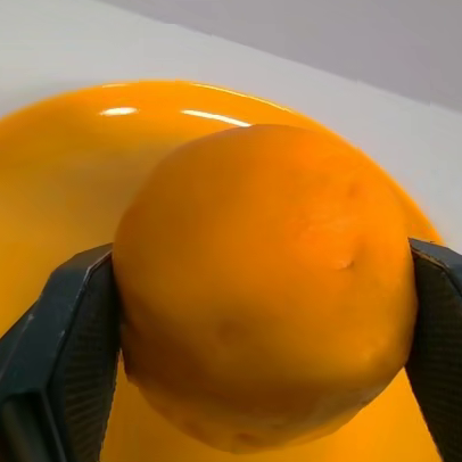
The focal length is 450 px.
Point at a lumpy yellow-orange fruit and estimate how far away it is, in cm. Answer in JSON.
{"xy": [263, 255], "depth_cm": 7.1}
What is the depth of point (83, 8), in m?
0.251
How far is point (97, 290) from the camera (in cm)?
7.8
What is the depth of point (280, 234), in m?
0.072
